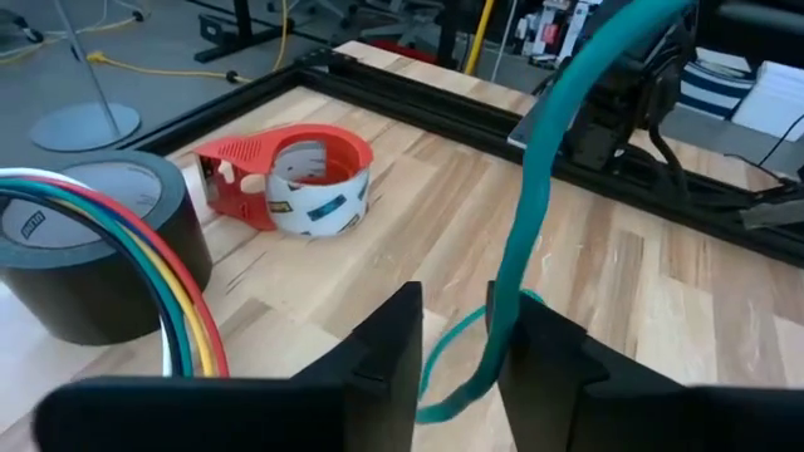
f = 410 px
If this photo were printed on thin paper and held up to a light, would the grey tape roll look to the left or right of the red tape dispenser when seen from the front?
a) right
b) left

b

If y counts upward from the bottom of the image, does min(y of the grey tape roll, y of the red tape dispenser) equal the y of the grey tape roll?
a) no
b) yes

b

